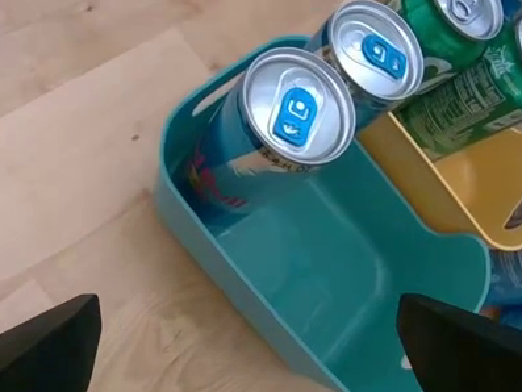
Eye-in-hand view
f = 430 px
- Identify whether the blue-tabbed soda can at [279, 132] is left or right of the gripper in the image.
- Right
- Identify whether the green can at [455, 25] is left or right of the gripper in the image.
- Right
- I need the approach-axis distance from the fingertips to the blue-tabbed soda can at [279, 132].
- 81mm
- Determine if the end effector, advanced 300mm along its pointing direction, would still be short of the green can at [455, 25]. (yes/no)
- No
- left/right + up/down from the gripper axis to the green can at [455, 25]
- 130mm right / 89mm up
